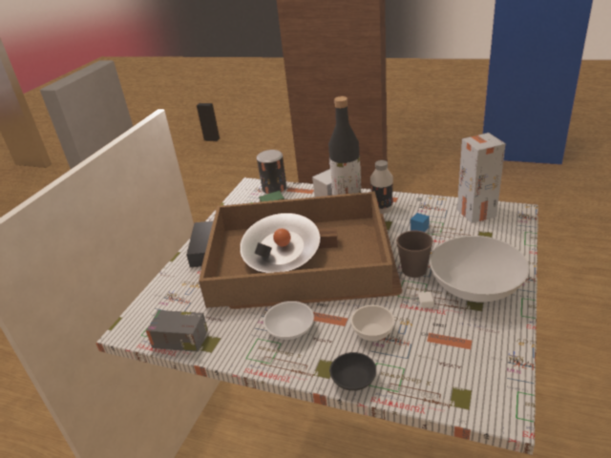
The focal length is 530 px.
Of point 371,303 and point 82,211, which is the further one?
point 82,211

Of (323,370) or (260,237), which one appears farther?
(260,237)

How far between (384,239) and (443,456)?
1.023 metres

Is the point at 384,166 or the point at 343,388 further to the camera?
the point at 384,166

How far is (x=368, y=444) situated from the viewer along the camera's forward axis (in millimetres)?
1853

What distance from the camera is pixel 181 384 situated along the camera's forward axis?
1.876 meters

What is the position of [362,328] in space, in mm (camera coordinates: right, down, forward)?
(111, 195, 1037)

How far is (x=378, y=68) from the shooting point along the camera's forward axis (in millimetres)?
2688

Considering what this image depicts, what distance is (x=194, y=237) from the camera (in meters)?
1.303

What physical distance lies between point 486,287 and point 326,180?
0.517m

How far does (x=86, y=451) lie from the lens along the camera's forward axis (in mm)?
1449

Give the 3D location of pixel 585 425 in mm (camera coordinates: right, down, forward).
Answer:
(969, 679, 1831)

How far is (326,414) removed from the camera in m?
1.971

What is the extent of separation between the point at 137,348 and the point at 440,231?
741mm

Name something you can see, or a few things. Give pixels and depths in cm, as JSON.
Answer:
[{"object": "cube", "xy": [420, 222], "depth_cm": 127.1}, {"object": "bowl", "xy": [478, 267], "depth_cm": 115.2}, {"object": "plate", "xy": [281, 255], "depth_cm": 123.1}]

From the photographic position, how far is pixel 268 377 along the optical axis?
3.165 ft

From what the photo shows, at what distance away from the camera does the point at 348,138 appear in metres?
1.283

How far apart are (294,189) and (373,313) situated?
1.918 feet
